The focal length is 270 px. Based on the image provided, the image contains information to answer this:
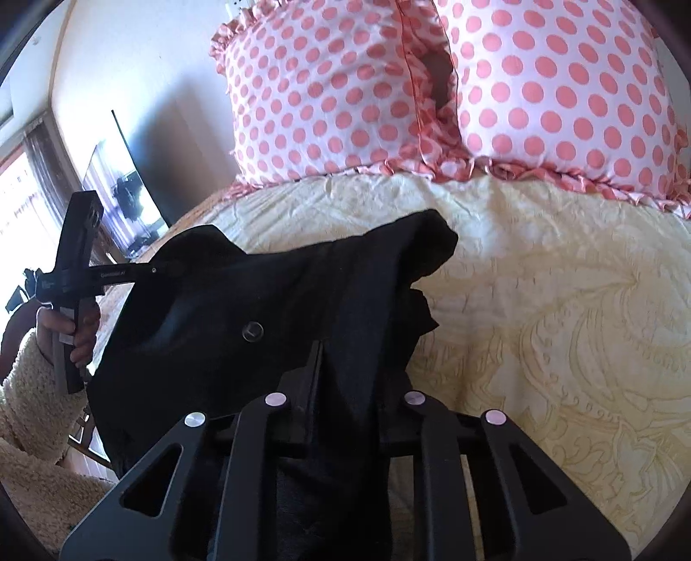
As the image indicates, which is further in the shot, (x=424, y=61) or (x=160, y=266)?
(x=424, y=61)

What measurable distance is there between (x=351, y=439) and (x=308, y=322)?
7.2cm

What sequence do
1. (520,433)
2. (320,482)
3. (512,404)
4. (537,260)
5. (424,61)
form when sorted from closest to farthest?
(520,433), (320,482), (512,404), (537,260), (424,61)

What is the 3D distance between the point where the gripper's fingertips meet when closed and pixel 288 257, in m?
0.084

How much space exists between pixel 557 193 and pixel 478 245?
6.06 inches

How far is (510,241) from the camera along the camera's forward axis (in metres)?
0.199

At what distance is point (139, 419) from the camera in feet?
0.442

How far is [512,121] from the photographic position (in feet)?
0.787

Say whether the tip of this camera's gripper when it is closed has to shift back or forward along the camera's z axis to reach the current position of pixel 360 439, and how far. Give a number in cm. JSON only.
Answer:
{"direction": "back", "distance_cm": 4.1}

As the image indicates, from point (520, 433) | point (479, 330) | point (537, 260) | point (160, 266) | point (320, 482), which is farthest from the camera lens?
point (160, 266)

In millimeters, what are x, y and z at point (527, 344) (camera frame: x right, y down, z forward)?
(111, 39, 132)

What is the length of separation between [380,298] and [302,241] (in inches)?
7.73

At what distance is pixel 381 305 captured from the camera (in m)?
0.120

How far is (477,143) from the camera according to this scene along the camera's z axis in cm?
29.7

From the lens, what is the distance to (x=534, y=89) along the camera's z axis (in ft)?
0.629

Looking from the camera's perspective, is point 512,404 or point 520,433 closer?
point 520,433

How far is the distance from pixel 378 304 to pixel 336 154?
1.159 ft

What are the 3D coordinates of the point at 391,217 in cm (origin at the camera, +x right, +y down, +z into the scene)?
(5.1, -6.9, 28.2)

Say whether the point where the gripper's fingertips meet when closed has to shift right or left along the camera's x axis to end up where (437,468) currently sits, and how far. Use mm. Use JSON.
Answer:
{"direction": "right", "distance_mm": 22}

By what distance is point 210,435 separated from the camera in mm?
61

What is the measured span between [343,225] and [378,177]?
0.395 feet

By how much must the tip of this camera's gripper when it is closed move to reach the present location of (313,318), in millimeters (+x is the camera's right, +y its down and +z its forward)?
(-19, -16, 18)

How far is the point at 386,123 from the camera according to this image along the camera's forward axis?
34.5cm

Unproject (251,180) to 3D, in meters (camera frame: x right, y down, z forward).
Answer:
(-0.209, -0.226, 0.543)

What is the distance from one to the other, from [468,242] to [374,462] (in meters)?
0.193

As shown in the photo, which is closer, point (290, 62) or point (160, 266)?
point (160, 266)

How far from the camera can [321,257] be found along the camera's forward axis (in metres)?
0.178
